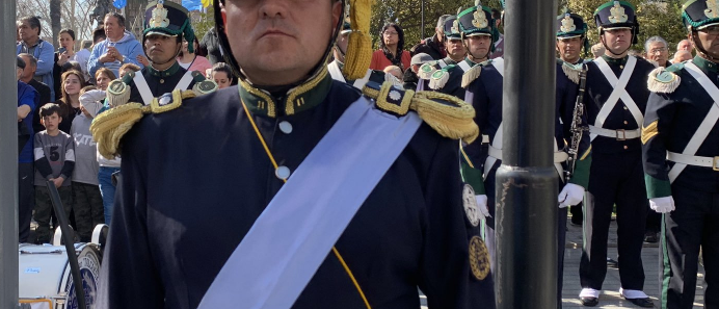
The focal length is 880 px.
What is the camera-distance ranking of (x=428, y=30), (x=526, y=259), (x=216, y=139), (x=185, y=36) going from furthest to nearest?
(x=428, y=30) → (x=185, y=36) → (x=526, y=259) → (x=216, y=139)

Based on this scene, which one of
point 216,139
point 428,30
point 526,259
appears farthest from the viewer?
point 428,30

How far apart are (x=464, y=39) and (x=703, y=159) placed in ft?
6.68

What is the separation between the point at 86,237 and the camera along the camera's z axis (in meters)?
9.22

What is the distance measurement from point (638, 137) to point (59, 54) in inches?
354

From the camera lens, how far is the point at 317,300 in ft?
6.27

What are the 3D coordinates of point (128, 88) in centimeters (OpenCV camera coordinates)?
(-165, -47, 619)

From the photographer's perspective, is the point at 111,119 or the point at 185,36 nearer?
the point at 111,119

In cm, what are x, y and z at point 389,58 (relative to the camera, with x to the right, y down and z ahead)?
(38, -122, 1128)

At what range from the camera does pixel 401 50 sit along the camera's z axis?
1232cm

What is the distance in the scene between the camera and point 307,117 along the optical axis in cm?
208

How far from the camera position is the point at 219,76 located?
840 cm

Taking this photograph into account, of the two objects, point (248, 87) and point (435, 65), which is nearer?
point (248, 87)

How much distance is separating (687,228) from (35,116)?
684 centimetres

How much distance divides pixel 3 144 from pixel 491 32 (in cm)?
413

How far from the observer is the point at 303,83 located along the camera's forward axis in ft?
6.78

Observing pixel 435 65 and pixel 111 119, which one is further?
pixel 435 65

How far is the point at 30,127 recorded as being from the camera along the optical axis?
25.8 ft

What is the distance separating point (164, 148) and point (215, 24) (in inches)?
14.5

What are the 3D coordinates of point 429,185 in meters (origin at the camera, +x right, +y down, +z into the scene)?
(0.16, 0.07, 1.99)

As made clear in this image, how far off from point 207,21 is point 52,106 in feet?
32.0

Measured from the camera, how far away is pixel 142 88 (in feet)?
22.1

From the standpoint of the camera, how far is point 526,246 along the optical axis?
3.42 m
